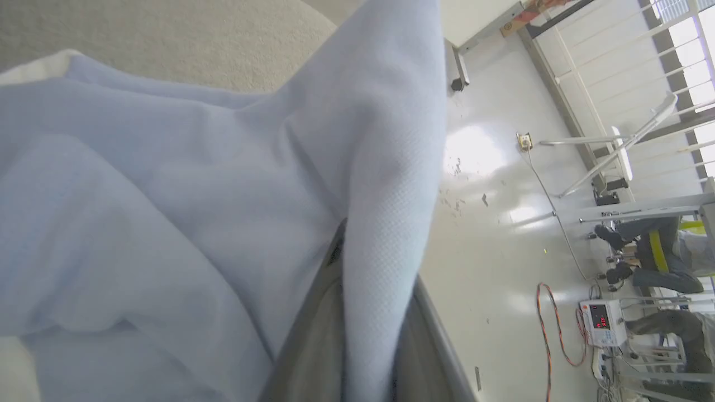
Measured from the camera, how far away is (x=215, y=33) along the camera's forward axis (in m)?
0.221

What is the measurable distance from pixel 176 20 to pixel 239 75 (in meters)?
0.057

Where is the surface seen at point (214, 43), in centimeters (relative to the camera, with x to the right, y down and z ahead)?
(-11.6, -12.6, 21.8)

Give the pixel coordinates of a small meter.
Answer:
[600,321]

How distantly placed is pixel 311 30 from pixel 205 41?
13.5 cm

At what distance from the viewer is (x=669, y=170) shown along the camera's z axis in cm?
254.2

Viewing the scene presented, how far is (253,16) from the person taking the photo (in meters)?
0.255

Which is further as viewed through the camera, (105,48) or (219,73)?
(219,73)

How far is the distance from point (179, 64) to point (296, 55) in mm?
117

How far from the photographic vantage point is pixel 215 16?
22.7 cm

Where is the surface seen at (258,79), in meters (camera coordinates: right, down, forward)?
(-0.086, -0.105, 0.237)

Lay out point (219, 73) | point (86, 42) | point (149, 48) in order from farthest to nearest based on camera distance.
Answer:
point (219, 73) → point (149, 48) → point (86, 42)

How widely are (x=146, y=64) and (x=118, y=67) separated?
0.054 ft

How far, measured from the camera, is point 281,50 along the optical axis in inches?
10.42

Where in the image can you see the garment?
(168,212)

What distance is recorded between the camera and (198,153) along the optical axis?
0.482 ft

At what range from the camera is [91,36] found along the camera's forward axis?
16.2 centimetres

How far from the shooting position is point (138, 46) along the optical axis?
179mm

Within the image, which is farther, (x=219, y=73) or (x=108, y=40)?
(x=219, y=73)
